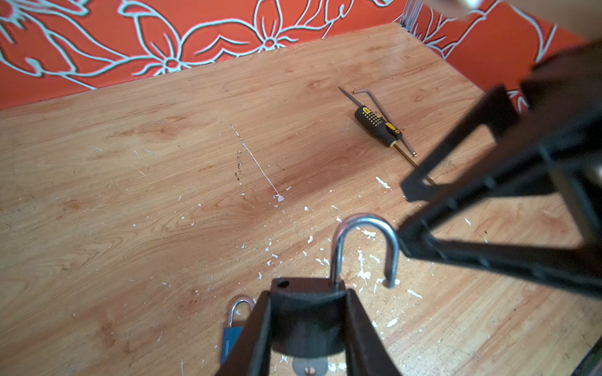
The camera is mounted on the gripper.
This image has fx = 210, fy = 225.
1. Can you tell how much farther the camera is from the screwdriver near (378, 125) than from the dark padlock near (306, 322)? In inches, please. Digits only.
12.4
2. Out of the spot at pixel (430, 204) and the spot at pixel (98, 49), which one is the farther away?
spot at pixel (98, 49)
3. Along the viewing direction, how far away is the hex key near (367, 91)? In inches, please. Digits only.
18.5
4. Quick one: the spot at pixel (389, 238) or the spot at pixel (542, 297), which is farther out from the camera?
spot at pixel (542, 297)
